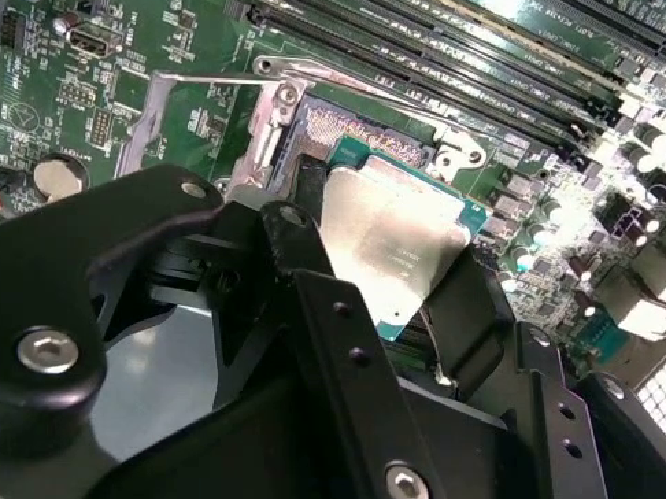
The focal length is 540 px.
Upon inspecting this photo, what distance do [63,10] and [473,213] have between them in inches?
6.66

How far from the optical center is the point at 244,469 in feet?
0.21

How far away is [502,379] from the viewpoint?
11.2 cm

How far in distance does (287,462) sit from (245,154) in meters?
0.17

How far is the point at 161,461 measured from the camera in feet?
0.20

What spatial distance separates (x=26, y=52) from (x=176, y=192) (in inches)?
6.11

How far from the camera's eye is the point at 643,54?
0.20m

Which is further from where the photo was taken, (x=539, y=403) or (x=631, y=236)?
(x=631, y=236)

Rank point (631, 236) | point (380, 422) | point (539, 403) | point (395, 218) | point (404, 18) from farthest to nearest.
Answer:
point (631, 236)
point (404, 18)
point (395, 218)
point (539, 403)
point (380, 422)

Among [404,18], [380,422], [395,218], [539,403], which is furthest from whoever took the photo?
[404,18]

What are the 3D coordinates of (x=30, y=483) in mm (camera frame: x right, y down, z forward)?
(-32, 25, 58)

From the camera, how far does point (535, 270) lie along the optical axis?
25.9 cm

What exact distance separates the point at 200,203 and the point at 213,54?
127mm

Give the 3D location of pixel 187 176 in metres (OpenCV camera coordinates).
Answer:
(-0.029, -0.015, 0.110)

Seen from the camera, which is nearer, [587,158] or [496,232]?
[587,158]

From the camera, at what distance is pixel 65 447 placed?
0.06m

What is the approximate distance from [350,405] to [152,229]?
45 millimetres

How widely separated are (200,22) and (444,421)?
0.18 meters

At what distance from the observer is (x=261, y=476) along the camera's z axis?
0.214 feet

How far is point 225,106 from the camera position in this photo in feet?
0.73

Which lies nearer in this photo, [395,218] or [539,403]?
[539,403]

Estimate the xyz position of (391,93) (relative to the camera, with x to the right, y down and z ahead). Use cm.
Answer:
(2.3, -6.2, 21.5)

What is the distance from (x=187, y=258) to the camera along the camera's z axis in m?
0.10
